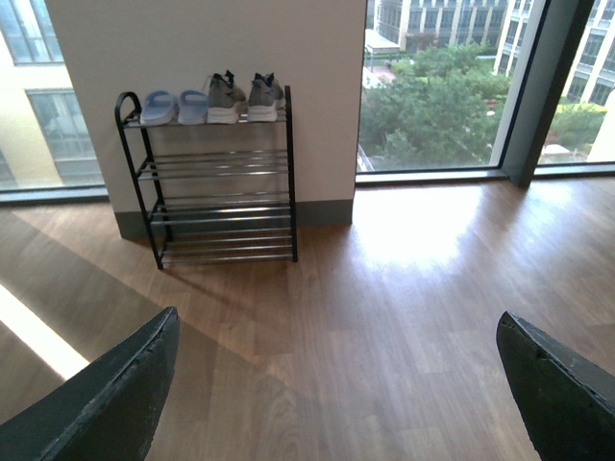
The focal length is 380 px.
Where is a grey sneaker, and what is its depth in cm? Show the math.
Pixel: (227, 98)
Edges: (208, 96), (245, 98)
Size in pixels = √((245 − 208)² + (98 − 96)²) = 37 px
Physical size ≈ 11.3 cm
Depth = focal length × physical size / size in pixels = 380 × 11.3 / 37 = 116.1 cm
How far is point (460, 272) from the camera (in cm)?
130.0
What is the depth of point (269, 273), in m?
1.288
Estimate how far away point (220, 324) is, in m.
1.092
